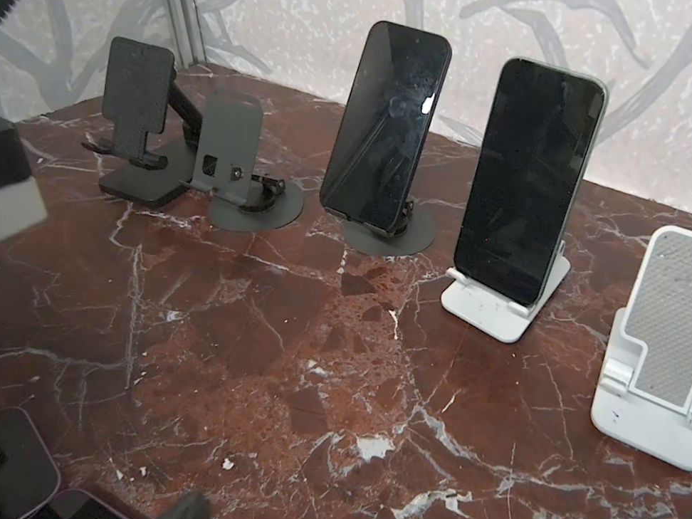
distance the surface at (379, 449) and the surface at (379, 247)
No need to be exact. ~18 centimeters
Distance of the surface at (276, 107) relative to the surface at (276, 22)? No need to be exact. ~14 centimeters
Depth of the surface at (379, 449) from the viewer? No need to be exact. ~28 centimeters
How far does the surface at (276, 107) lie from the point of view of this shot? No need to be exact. ~65 centimeters
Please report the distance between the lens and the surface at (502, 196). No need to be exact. ~31 centimeters
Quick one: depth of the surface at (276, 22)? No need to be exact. ~71 centimeters
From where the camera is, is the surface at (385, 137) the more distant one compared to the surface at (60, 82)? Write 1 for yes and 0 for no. 0
